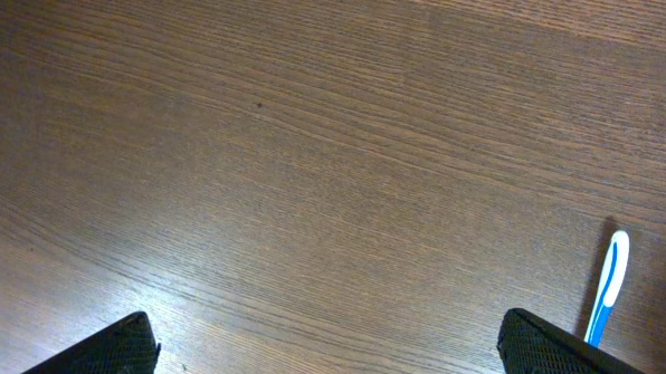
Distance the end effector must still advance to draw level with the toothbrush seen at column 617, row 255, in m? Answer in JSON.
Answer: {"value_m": 0.122}
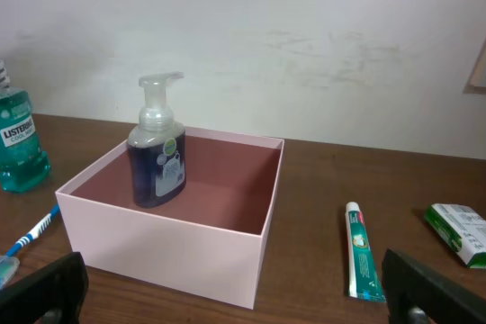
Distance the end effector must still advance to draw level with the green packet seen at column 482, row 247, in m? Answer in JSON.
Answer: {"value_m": 0.178}
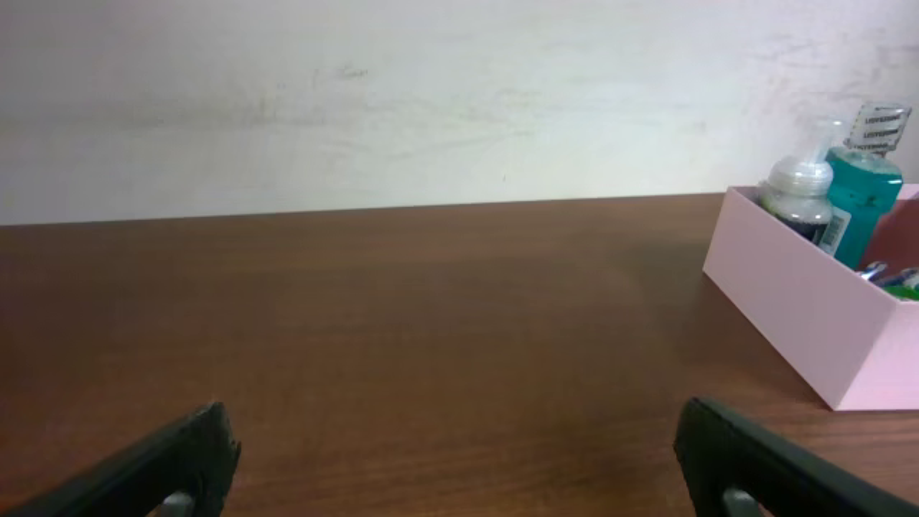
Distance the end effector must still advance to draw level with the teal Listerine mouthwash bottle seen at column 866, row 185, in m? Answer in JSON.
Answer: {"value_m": 0.277}
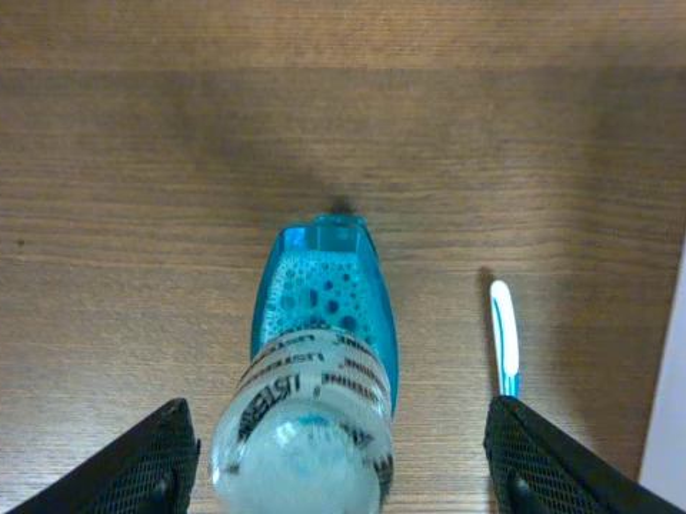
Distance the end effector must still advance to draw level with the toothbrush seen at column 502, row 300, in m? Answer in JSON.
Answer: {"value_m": 0.136}
